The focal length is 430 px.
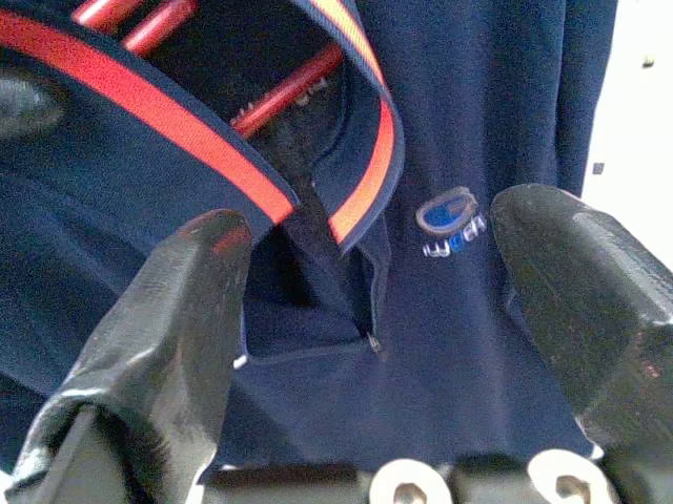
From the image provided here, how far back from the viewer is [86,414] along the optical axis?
0.076 m

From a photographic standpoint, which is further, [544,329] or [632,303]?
[544,329]

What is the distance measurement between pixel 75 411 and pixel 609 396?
0.303ft

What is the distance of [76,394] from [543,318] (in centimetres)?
9.0

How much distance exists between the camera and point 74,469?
7.1 centimetres

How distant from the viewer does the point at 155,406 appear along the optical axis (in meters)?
0.081

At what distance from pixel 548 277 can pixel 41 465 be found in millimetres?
98

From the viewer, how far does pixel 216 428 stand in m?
0.079

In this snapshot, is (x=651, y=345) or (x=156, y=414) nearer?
(x=651, y=345)

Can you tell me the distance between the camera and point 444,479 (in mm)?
61

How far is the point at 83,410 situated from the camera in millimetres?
77

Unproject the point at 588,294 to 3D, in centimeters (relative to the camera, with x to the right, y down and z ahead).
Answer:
(4.1, 0.8, 6.9)

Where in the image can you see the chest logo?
(451, 221)

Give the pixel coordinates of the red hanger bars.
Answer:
(285, 95)

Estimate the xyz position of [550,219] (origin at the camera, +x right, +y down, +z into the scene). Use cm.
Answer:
(4.1, -0.5, 8.0)

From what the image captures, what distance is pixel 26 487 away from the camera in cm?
7.3

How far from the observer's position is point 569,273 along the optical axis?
2.89 inches
